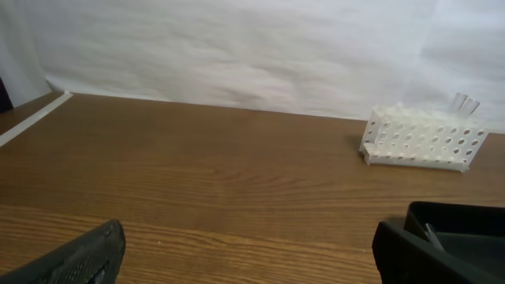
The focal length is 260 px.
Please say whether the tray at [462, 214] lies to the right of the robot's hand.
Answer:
yes
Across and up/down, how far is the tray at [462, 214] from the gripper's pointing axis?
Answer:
right 25.9 centimetres, down 14.9 centimetres
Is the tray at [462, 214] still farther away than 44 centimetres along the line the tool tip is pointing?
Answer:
no
